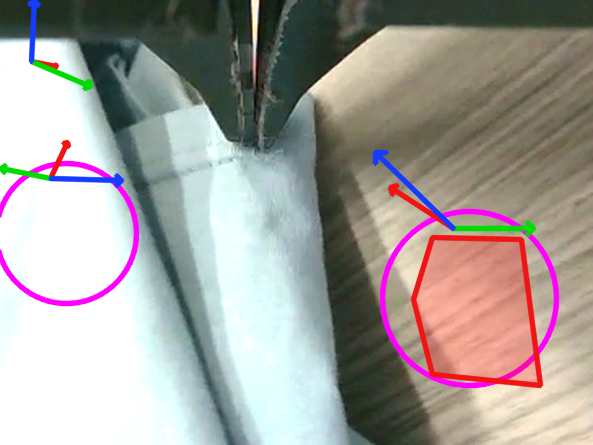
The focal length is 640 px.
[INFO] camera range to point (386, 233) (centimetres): 13.8
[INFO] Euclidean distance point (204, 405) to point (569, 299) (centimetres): 7.2
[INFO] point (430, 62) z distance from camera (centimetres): 14.0
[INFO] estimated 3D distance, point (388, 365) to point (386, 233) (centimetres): 2.7
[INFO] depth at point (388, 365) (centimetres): 13.1
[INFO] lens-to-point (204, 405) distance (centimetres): 13.1
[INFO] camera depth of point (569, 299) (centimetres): 11.5
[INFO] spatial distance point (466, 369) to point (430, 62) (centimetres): 6.4
